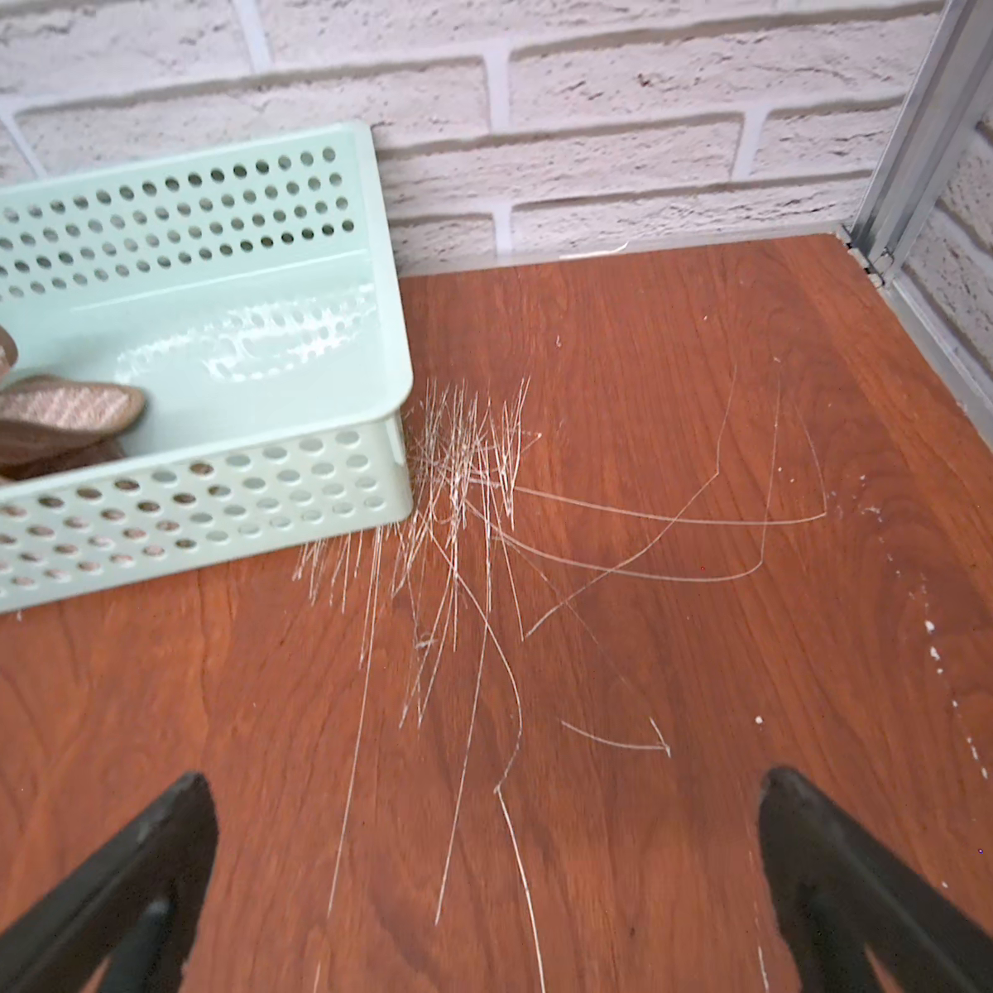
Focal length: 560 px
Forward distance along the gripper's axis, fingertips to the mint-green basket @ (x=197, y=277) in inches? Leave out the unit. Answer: 14.2
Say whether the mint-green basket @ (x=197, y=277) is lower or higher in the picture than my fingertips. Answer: higher
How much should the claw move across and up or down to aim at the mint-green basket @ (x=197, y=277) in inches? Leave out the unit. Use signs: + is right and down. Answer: -8.7, -1.4
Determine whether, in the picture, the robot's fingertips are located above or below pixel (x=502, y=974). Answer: above
